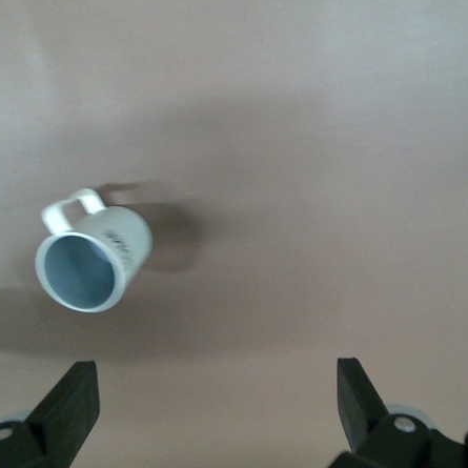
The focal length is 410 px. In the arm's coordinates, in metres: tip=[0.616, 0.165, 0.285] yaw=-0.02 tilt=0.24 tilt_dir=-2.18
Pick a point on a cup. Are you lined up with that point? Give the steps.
Cup: at (88, 262)
Spot straight below the gripper: (270, 189)
Error right in the picture ≈ -0.193 m
Error up in the picture ≈ -0.075 m
Picture right, in the arm's axes = (cos(yaw), sin(yaw)) = (cos(-0.02), sin(-0.02)) = (1.000, -0.020)
Picture up, in the arm's axes = (-sin(yaw), cos(yaw)) = (0.020, 1.000)
Move = error right × picture right + error up × picture up = -0.193 × (1.000, -0.020) + (-0.075) × (0.020, 1.000) = (-0.195, -0.071) m
Goal = tip + move = (0.616, 0.165) + (-0.195, -0.071) = (0.421, 0.094) m
Distance to move = √((-0.195)² + (-0.071)²) = 0.208 m
Lined up (within 0.02 m)? 0.208 ≥ 0.02, so no
